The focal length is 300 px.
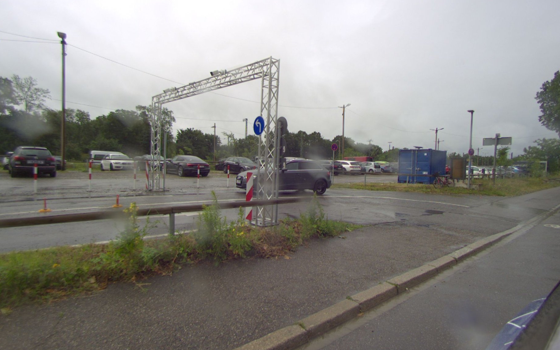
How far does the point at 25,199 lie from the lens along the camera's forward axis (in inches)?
346

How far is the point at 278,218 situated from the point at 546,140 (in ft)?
205

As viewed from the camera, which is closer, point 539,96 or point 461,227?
point 461,227

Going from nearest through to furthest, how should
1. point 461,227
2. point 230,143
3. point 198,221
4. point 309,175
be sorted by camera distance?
point 198,221, point 461,227, point 309,175, point 230,143

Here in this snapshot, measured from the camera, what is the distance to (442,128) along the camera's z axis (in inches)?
2299

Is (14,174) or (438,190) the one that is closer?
(14,174)

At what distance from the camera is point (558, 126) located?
7137cm

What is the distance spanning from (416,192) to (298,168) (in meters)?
8.46

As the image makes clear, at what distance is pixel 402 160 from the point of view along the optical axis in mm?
21268

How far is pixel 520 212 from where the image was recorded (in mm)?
10960

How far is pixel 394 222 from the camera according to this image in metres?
7.92

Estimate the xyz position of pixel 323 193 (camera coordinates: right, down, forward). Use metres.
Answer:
(1.85, 0.76, 13.15)

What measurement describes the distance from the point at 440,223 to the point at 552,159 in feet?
196

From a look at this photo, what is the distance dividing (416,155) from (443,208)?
10239 mm

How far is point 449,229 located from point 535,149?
58.1 meters

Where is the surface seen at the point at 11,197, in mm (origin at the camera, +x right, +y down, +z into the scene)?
(-7882, 647, 8750)

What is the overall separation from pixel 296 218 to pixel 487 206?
9.35 meters

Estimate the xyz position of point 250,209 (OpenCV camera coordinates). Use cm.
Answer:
(-64, 73, 666)

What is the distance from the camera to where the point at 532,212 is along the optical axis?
11.2 meters

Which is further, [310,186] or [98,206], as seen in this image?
[310,186]

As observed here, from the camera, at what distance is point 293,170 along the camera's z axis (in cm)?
1257

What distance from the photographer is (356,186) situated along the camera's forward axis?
1784cm

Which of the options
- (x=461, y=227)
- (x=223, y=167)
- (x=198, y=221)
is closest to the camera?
(x=198, y=221)
